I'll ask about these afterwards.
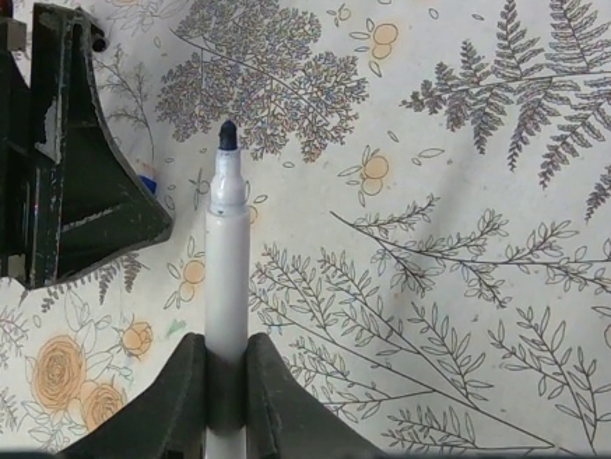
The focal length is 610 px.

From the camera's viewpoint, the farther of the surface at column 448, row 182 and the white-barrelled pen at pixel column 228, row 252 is the surface at column 448, row 182.
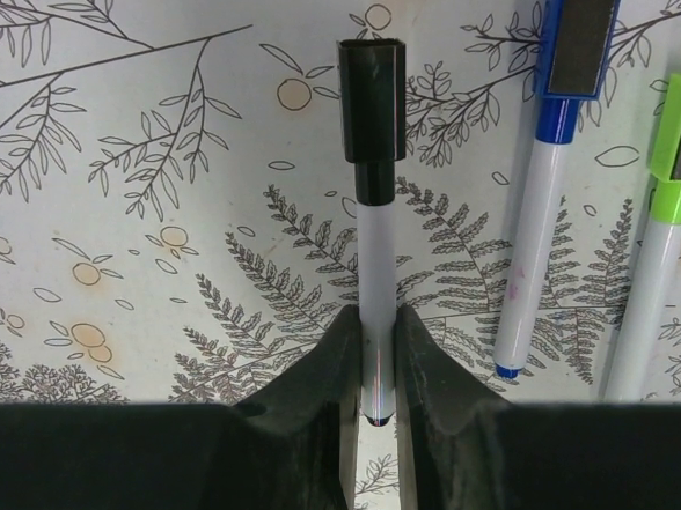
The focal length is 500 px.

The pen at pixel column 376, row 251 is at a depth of 0.120 m.
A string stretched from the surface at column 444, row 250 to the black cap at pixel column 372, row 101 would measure 0.053 m.
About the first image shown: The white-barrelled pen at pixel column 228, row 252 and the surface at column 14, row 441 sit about 0.256 m from each other.
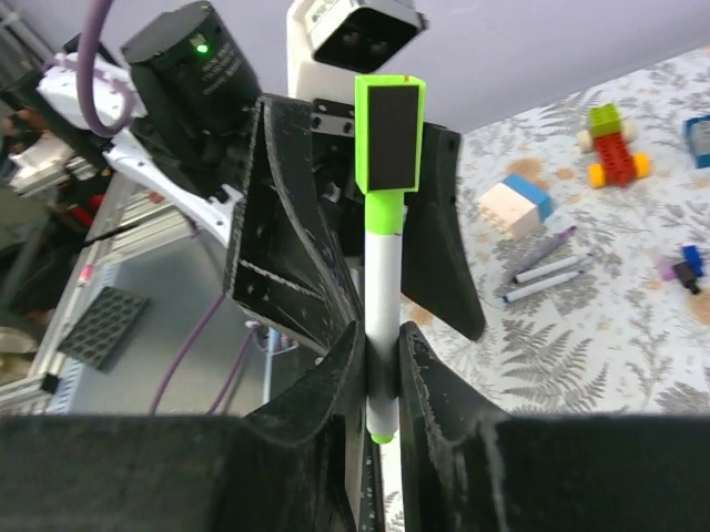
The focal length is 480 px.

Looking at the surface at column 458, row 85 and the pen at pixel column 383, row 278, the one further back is the surface at column 458, row 85.
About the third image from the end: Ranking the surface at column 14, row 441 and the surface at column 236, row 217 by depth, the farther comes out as the surface at column 14, row 441.
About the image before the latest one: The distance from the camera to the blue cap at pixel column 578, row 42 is 0.101 m.
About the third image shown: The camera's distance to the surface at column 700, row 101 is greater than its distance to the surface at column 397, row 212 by 0.449 m.
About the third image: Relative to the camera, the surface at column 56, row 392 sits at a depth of 0.749 m.
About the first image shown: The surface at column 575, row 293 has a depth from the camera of 0.205 m.
